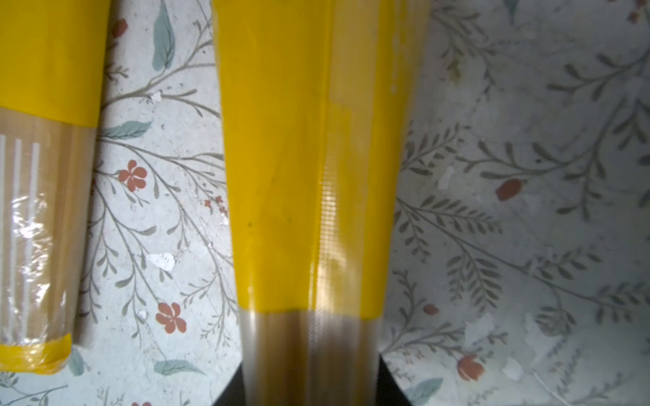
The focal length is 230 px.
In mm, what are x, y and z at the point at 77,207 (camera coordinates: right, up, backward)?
(-118, -4, -113)

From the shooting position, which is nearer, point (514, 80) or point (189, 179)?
point (514, 80)

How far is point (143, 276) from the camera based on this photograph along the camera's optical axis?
0.406 feet

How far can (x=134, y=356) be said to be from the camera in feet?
0.428

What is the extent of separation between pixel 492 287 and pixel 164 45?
0.607 feet

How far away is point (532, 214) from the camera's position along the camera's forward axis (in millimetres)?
97

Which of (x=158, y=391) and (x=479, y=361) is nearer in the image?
(x=479, y=361)

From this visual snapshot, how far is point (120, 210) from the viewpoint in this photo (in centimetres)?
12.1

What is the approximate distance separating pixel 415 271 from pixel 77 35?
0.177 m

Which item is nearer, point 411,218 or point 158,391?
point 411,218

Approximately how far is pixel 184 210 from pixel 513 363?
17.2 centimetres

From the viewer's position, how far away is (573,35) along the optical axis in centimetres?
8.8

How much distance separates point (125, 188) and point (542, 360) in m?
0.216

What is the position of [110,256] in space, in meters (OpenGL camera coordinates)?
(-0.113, -0.030, -0.125)

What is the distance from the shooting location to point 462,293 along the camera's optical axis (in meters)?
0.104

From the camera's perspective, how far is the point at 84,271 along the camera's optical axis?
12.8 cm

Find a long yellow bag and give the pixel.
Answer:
[309, 158]

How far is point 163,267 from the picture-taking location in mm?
121
